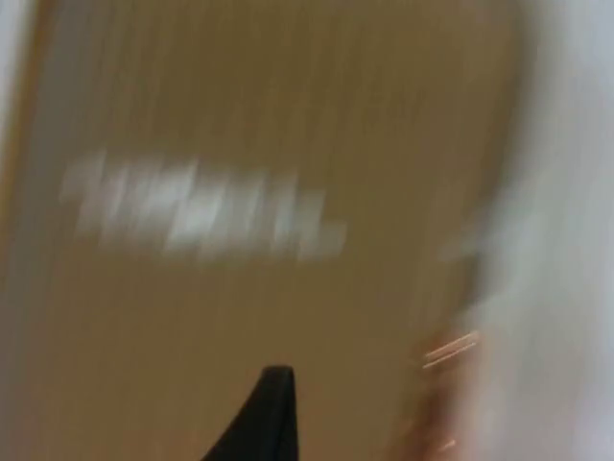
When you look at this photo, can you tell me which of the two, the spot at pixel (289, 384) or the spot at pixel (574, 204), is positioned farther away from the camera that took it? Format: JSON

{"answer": "spot at pixel (574, 204)"}

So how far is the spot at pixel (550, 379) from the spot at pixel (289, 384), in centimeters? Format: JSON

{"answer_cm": 20.6}

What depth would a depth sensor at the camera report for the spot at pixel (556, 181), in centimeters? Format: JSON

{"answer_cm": 31.0}

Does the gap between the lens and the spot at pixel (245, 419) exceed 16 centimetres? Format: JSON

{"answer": false}

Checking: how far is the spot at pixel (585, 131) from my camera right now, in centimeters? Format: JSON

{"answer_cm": 30.3}

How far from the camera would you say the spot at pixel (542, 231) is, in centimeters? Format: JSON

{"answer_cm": 31.2}

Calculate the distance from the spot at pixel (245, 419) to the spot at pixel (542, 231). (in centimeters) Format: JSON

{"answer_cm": 23.7}

